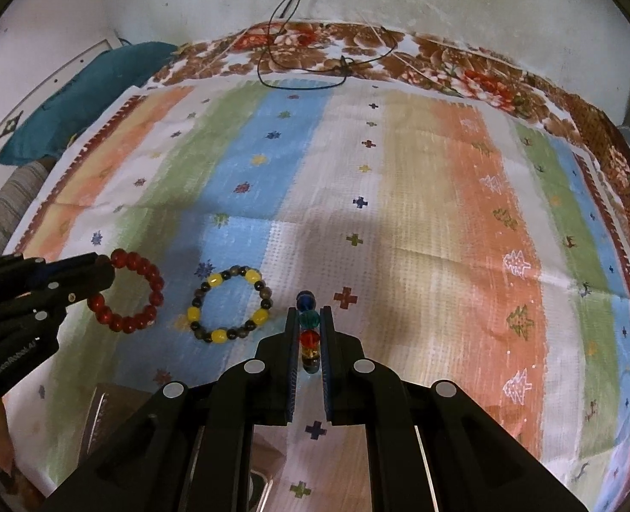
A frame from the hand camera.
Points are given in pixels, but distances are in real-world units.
distance from the point at (236, 255) to the point at (181, 368) is roughly 125 mm
Along the viewing axis, the point at (313, 157) lies beyond the point at (236, 255) by 73 mm.
The actual distance between the point at (400, 60) and the point at (313, 157) is close to 449 mm.
Of the point at (328, 299) and the point at (470, 100), the one with the larger depth is the point at (470, 100).
